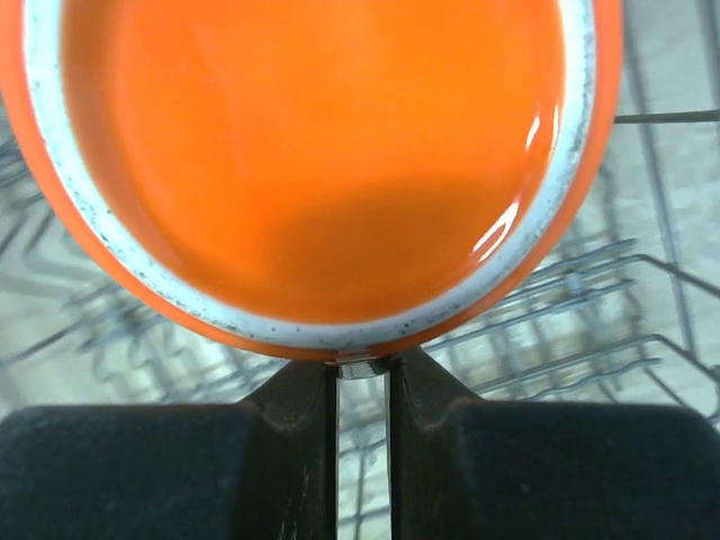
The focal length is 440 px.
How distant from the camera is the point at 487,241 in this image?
0.090 m

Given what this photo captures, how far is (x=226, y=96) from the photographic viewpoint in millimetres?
86

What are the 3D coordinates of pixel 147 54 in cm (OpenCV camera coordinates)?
(-4.1, -4.1, 8.1)

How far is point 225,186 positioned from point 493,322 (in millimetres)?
236

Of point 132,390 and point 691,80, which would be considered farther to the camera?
point 132,390

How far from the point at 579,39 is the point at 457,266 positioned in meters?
0.046

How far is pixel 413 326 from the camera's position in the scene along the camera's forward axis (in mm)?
91

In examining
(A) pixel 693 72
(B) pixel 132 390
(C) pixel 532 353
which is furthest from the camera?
(B) pixel 132 390

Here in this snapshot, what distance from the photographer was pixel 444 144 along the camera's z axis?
87 millimetres

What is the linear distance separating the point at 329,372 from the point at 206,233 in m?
0.039

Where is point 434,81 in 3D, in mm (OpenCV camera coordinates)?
(13, -37, 84)

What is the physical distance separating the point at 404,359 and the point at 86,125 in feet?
0.257

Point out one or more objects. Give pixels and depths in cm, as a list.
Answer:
- orange mug (316,158): 8.8 cm

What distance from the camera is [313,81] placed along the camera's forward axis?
3.33 inches

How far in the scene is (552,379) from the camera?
30.3cm

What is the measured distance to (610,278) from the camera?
0.905ft

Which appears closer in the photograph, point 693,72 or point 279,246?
point 279,246

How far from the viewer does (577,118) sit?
0.263 ft
